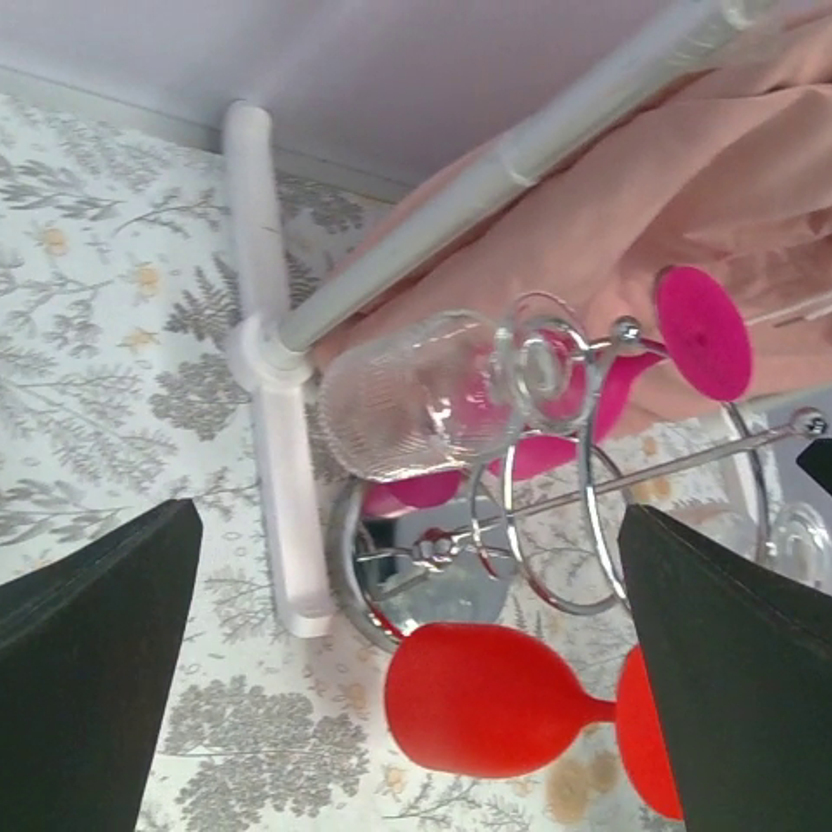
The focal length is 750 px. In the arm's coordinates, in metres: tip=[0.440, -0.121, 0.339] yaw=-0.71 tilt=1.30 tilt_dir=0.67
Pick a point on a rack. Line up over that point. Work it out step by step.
Rack: at (269, 345)
Where the gripper would land: (85, 637)
Offset right in the image ~ 0.076 m
Offset up in the image ~ 0.183 m
Image right, in the arm's axes = (cos(yaw), sin(yaw)) = (cos(-0.71), sin(-0.71)) = (0.758, -0.652)
Image up, in the arm's axes = (-sin(yaw), cos(yaw)) = (0.652, 0.758)
Move = offset right * image right + offset up * image up = 0.076 * (0.758, -0.652) + 0.183 * (0.652, 0.758) = (0.177, 0.089) m
Goal = tip + move = (0.440, -0.121) + (0.177, 0.089) = (0.617, -0.032) m
Distance to move = sqrt(0.177**2 + 0.089**2) = 0.198 m
Already lined up (within 0.02 m)? 0.198 >= 0.02, so no
